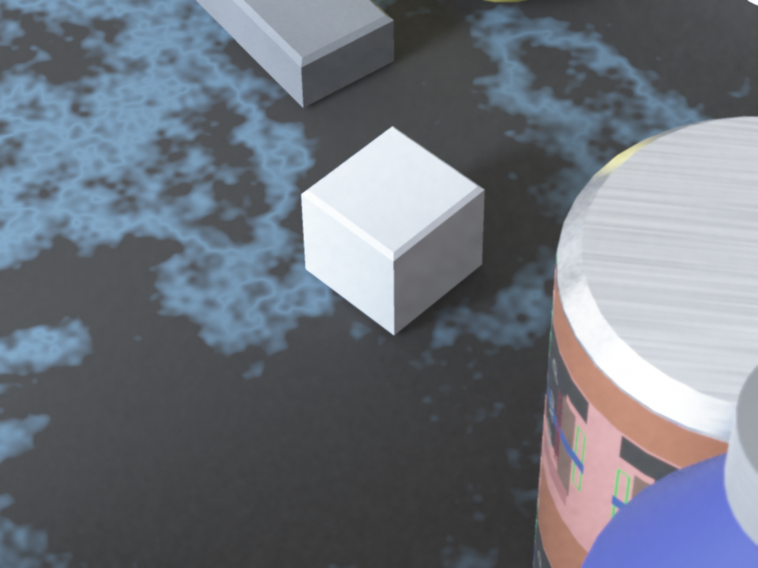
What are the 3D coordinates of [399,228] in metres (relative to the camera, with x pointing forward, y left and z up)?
(0.487, -0.005, 0.012)

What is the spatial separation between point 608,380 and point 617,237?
0.03 m

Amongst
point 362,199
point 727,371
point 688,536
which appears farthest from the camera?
point 362,199

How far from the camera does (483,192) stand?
0.50 meters

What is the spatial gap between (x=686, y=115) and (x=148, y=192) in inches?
5.30

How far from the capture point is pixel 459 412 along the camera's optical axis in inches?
19.27

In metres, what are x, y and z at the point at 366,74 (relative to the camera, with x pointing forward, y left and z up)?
(0.556, 0.003, 0.053)

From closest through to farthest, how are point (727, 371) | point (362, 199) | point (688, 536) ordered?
point (688, 536), point (727, 371), point (362, 199)

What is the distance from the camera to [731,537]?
0.29 m

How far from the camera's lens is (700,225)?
0.38 meters

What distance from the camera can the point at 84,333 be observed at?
50.6 centimetres

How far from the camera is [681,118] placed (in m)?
0.55

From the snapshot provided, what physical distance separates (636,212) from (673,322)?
0.081ft

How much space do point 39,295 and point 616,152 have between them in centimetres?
14.4

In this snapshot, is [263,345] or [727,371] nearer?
[727,371]

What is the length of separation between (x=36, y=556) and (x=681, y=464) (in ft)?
0.53

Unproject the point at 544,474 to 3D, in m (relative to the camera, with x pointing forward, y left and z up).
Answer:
(0.416, -0.031, -0.036)

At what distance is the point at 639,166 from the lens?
387mm

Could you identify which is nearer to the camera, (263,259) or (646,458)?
(646,458)

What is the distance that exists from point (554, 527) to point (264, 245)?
0.14 m

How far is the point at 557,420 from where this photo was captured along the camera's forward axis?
0.39 metres

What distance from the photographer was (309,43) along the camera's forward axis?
542 mm

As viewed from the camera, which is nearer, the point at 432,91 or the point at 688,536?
the point at 688,536
